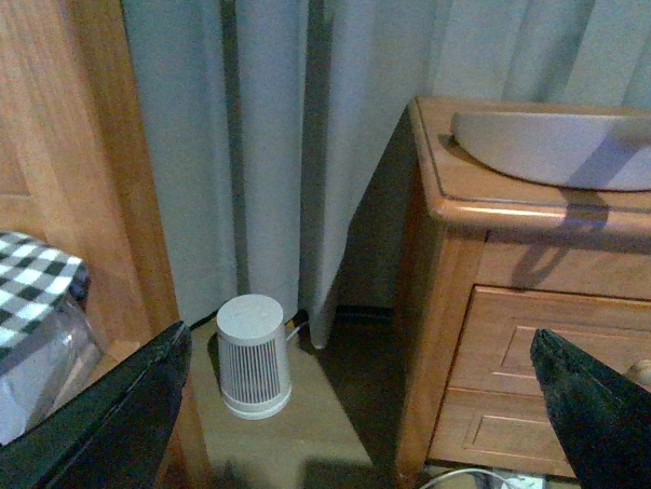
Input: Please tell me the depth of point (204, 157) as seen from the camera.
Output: 0.710 m
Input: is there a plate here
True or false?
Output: False
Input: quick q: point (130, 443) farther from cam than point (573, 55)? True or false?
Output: False
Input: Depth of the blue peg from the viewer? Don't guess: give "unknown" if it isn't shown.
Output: unknown
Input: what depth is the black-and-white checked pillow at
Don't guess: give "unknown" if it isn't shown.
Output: 0.269 m
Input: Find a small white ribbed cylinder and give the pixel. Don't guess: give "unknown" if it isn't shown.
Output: (253, 356)
